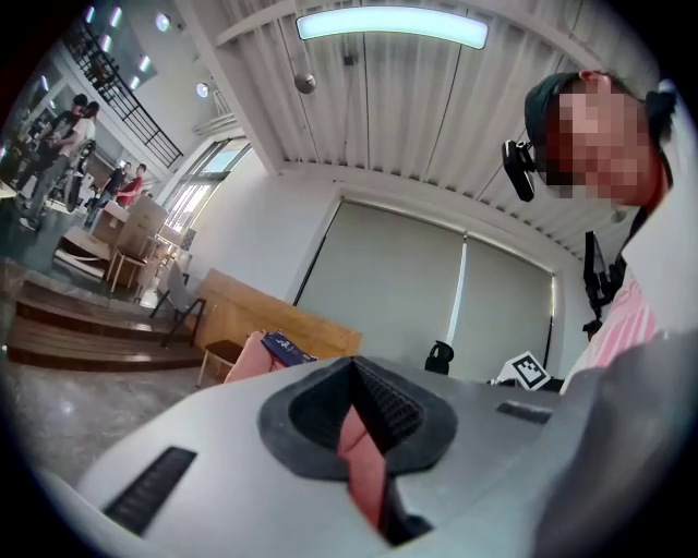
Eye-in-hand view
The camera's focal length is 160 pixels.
Operator: How far into the scene is the spot at pixel (333,185), counting from the camera? In metres, please.
Robot: About 1.97 meters.
Operator: How far into the scene is the spot at pixel (424,189), counting from the camera? In metres, please.
Robot: About 1.76 meters.
Operator: How far into the scene is the spot at pixel (390,206), counting from the camera? In metres, please.
Robot: About 1.97 meters.
Operator: How far into the scene is the spot at pixel (435,204), counting from the camera? In metres, please.
Robot: About 1.73 meters.
Operator: How far into the scene is the spot at pixel (473,298), counting from the camera? In metres, please.
Robot: About 1.58 meters.
Operator: How far into the scene is the spot at pixel (352,343), counting from the camera? In metres, please.
Robot: About 1.35 meters.
